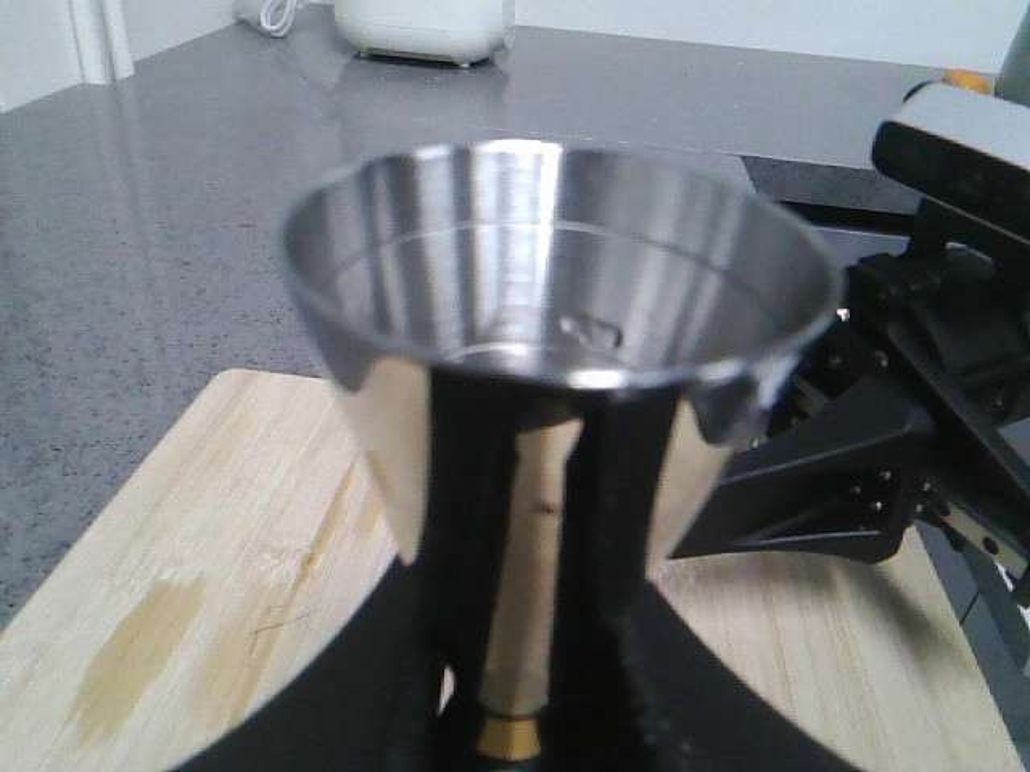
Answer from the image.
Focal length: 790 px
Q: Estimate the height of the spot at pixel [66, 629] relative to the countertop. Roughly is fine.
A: approximately 2 centimetres
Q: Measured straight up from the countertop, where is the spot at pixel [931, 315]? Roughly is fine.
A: approximately 11 centimetres
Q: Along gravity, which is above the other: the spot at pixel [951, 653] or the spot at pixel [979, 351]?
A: the spot at pixel [979, 351]
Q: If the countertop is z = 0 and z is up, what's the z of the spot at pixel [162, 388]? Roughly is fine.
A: approximately 0 centimetres
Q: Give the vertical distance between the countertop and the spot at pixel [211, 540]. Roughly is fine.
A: approximately 2 centimetres
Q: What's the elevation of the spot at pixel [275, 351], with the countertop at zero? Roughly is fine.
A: approximately 0 centimetres
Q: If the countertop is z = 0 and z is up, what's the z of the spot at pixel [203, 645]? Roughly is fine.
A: approximately 2 centimetres
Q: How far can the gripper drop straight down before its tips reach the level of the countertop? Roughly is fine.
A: approximately 12 centimetres
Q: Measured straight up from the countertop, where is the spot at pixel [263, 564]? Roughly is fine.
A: approximately 2 centimetres
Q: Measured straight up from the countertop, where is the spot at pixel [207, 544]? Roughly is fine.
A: approximately 2 centimetres
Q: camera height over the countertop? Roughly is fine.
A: approximately 21 centimetres
